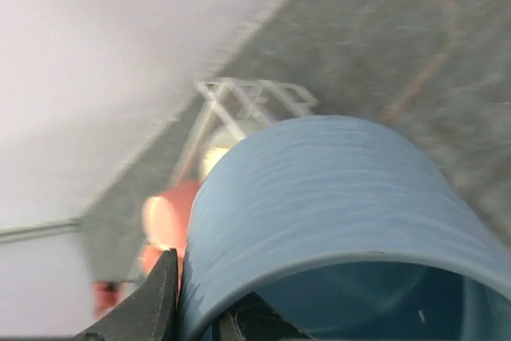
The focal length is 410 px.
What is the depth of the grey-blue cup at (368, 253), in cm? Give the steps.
True size ≈ 7.8 cm
Edges: (182, 293), (486, 229)
Size in pixels = √((486 − 182)² + (293 − 229)²) = 311 px
Distance from the camera = focal length × true size / size in pixels = 410 × 7.8 / 311 = 10.3 cm
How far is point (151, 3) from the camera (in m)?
0.409
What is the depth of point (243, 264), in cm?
9.4
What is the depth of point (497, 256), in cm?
9.2
